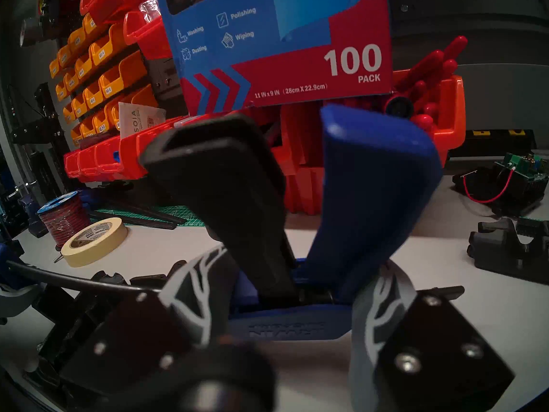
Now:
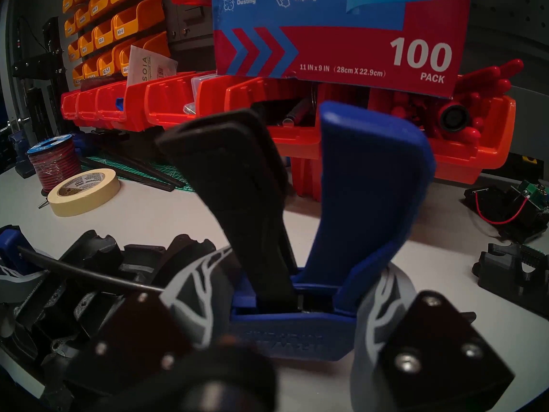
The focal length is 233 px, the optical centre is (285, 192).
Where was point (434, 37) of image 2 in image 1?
[361, 41]
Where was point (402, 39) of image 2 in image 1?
[333, 51]
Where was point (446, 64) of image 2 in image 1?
[378, 62]
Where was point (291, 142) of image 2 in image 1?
hidden
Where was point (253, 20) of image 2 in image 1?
[208, 64]
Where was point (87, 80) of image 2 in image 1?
[86, 139]
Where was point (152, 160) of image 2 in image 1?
[155, 204]
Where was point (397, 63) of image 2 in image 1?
[334, 74]
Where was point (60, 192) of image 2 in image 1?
[72, 245]
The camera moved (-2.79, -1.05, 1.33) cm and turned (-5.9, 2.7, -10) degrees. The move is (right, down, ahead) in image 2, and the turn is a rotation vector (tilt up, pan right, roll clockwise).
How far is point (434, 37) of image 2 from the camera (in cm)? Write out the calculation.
In image 1: (361, 41)
Lens distortion: too large to triangulate
Depth ≈ 11.8 cm
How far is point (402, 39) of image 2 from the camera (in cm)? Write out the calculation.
In image 1: (333, 51)
Lens distortion: too large to triangulate
Depth ≈ 12.6 cm
